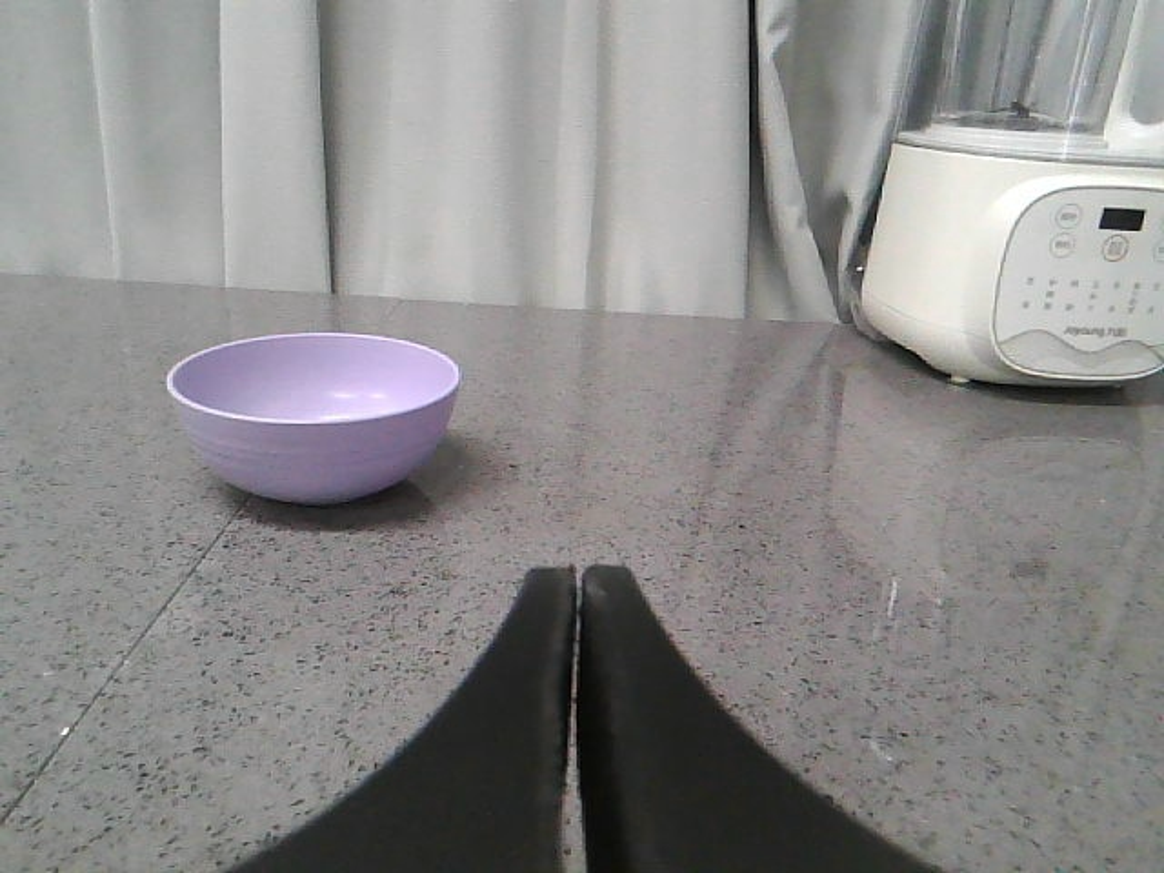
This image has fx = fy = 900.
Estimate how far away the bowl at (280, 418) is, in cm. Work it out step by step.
Physical size: about 11.5 cm
Edges: (180, 418), (448, 418)
Size in pixels = 448 - 180 = 268 px
Distance = focal length * physical size / size in pixels = 900 * 11.5 / 268 = 38.6 cm
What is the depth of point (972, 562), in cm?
42.0
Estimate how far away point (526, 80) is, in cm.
77.2
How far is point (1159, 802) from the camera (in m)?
0.281
